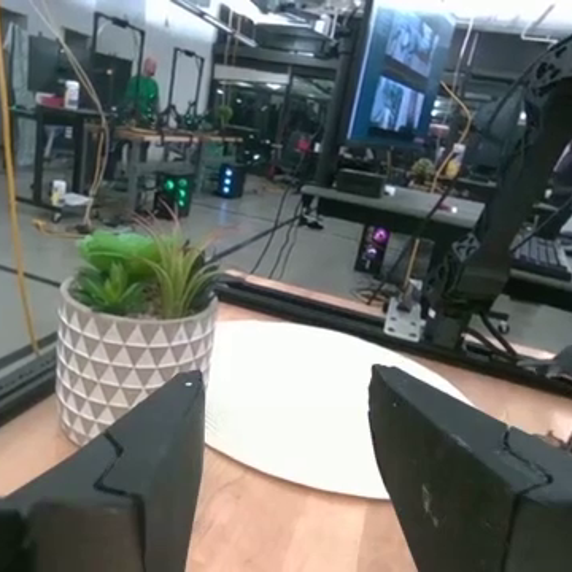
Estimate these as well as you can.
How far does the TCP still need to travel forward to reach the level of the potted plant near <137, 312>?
Roughly 283 mm.
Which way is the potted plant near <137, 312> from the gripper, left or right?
Left.
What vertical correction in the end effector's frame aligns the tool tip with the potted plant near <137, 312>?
99 mm down.
